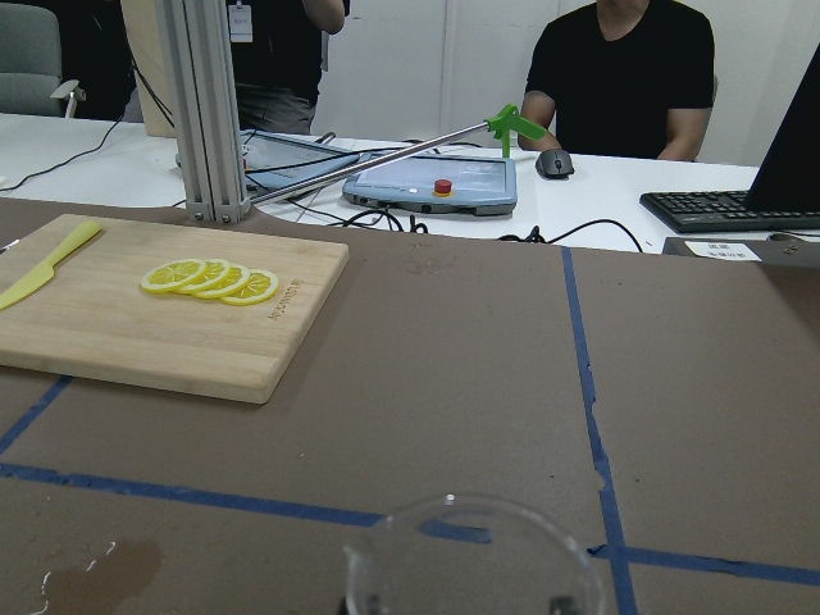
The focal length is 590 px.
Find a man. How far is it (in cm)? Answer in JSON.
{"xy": [622, 67], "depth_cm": 149.6}
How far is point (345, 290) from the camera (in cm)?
57.6
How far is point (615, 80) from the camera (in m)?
1.512
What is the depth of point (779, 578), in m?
0.328
